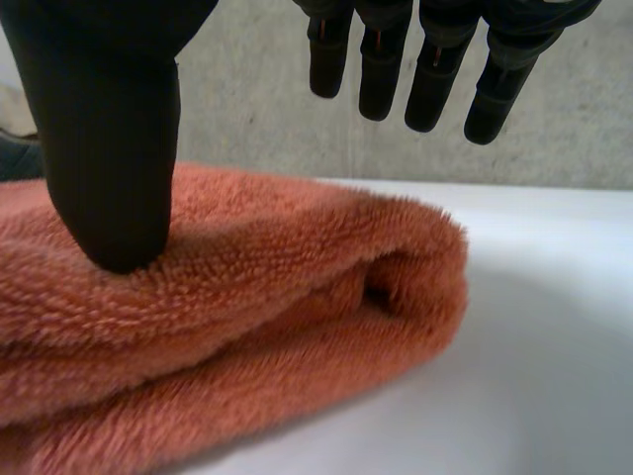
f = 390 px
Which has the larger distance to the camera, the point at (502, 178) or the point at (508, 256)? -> the point at (502, 178)
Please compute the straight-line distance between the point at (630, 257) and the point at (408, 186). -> 308 millimeters
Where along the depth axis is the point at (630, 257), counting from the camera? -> 199 millimeters
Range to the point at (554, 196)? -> 384 millimeters
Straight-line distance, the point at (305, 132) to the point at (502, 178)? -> 311 millimeters
